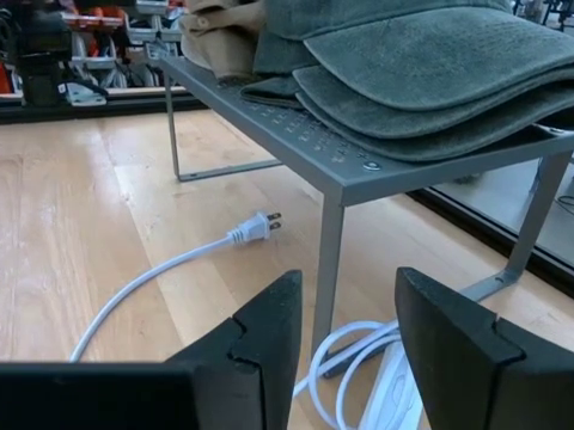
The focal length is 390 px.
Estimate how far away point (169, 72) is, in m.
0.38
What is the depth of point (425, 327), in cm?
8.4
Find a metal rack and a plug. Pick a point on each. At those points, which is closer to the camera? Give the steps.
Metal rack: pixel (358, 177), depth ≈ 18.2 cm
Plug: pixel (254, 231), depth ≈ 35.7 cm
Depths: 18.2 < 35.7
Answer: metal rack
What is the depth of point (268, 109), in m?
0.27
